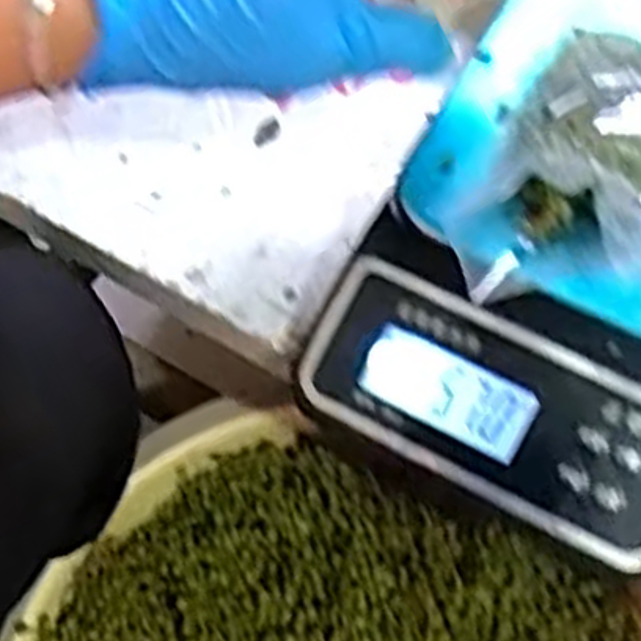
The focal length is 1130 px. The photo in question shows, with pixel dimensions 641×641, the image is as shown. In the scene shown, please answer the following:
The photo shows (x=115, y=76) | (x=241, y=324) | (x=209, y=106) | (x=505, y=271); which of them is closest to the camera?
(x=115, y=76)

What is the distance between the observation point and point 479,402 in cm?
41.8

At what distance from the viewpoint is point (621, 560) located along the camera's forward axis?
401 millimetres

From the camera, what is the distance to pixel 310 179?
0.482 meters

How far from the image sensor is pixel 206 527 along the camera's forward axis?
0.530m

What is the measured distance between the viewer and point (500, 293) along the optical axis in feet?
1.307

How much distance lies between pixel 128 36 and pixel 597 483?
8.75 inches

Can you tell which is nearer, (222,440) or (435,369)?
(435,369)

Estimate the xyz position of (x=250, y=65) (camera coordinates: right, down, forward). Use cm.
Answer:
(-2.1, -7.7, 34.5)

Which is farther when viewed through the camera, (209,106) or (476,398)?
(209,106)

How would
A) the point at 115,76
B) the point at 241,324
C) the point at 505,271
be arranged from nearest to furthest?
1. the point at 115,76
2. the point at 505,271
3. the point at 241,324

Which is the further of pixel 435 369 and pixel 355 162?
pixel 355 162

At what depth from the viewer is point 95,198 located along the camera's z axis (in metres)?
0.477

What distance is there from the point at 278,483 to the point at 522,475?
0.155 metres

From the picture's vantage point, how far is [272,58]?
34.5 centimetres

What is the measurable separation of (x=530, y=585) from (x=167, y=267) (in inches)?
8.87

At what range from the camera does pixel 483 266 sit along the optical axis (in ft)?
1.323

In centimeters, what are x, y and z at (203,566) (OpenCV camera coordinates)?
(-5.5, 11.5, 52.0)

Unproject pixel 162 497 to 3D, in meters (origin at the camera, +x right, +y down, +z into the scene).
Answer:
(-0.078, 0.087, 0.548)

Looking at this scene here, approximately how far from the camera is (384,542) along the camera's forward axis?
51.6 centimetres

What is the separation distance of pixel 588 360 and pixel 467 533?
0.504 ft

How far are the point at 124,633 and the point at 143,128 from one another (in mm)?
226

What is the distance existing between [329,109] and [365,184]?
49mm
